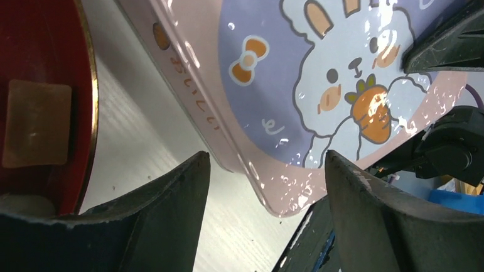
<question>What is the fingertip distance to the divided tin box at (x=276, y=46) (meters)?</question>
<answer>0.058</answer>
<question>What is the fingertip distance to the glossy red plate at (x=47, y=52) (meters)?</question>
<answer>0.117</answer>
